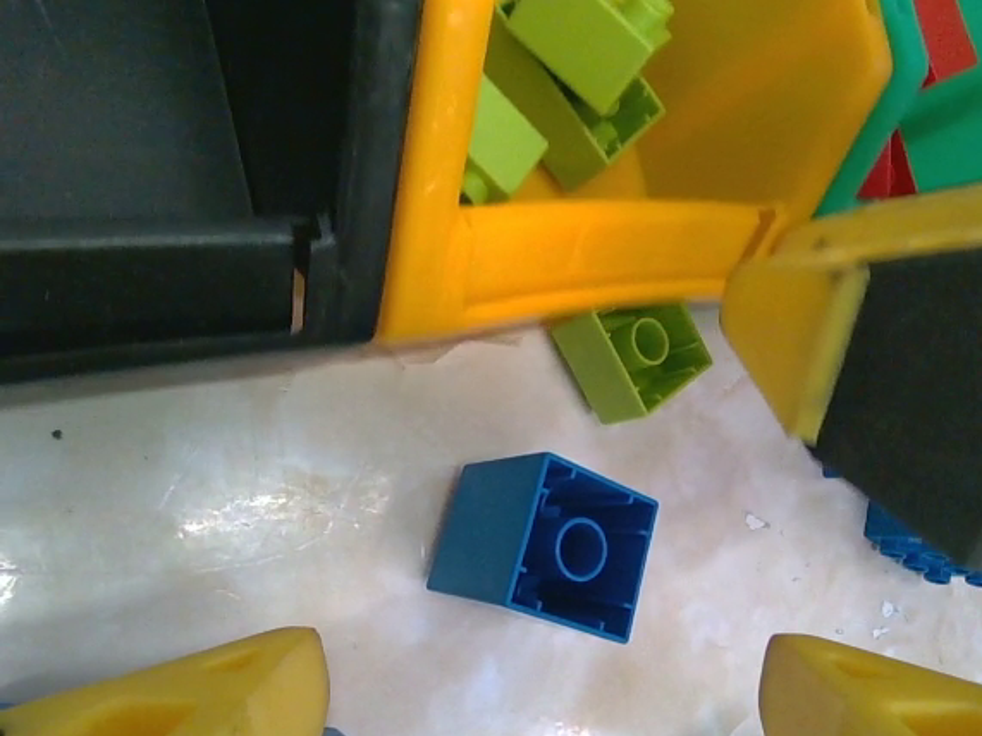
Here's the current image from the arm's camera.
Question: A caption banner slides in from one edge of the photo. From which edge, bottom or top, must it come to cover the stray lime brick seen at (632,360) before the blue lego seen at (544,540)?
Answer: top

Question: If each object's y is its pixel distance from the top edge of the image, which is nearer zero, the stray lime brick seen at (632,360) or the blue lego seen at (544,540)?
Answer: the stray lime brick

